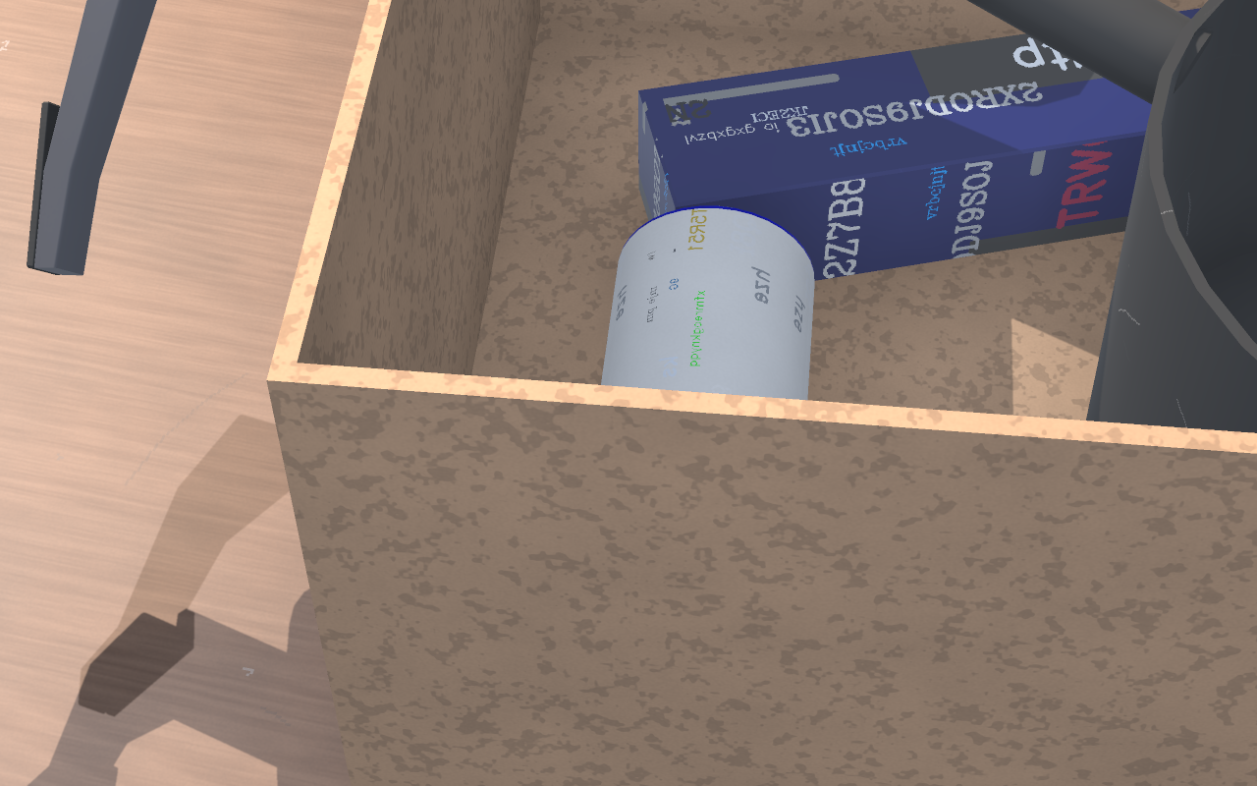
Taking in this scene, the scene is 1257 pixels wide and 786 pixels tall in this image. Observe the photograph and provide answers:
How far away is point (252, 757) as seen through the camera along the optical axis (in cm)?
52.0

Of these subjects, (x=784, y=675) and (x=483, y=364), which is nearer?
(x=784, y=675)

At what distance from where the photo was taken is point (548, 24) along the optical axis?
687mm

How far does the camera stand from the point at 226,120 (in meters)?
0.66

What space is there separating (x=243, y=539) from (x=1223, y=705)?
0.26 metres

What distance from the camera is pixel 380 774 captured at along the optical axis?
0.48 meters

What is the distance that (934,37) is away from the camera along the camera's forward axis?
2.234 ft

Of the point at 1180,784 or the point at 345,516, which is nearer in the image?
the point at 345,516

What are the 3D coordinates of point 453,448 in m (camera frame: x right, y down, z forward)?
(-0.031, 0.010, 0.383)

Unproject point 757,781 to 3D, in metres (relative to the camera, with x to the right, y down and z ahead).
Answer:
(0.028, 0.083, 0.462)

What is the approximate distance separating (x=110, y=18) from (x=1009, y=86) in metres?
0.26

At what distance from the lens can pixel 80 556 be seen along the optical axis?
55.8 cm

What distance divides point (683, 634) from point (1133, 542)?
0.09m

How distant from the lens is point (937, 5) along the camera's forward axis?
2.201 ft

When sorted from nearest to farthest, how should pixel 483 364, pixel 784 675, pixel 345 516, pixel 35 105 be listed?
pixel 345 516
pixel 784 675
pixel 483 364
pixel 35 105

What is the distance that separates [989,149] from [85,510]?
0.26m

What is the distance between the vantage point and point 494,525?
1.311ft
